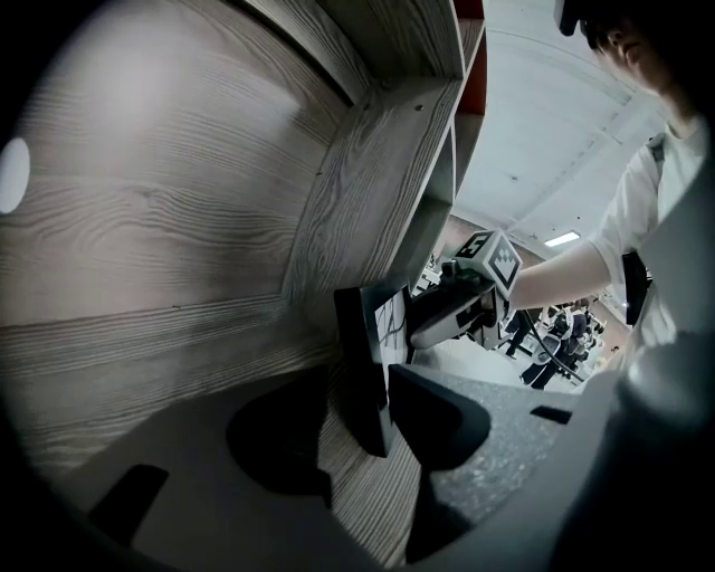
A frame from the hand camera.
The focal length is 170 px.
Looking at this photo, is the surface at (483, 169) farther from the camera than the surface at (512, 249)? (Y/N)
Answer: Y
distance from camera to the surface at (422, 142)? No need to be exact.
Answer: around 13 cm
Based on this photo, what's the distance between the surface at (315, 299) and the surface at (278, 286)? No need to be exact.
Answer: around 7 cm
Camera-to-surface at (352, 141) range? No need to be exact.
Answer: around 17 cm
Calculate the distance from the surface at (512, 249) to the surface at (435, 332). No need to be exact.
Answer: around 15 cm
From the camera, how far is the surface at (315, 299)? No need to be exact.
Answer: around 20 cm
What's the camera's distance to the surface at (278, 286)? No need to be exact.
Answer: around 22 cm
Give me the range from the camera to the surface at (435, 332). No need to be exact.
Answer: around 18 cm
